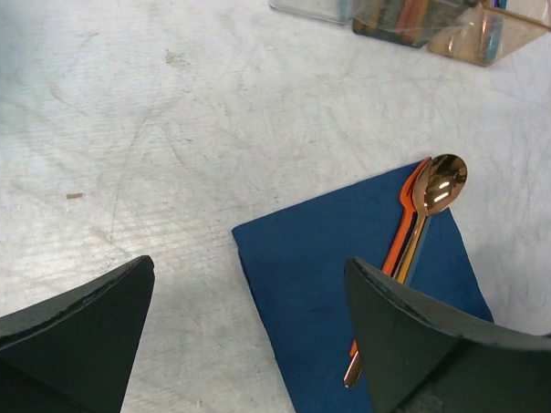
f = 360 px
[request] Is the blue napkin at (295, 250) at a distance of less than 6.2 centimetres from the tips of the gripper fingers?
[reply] No
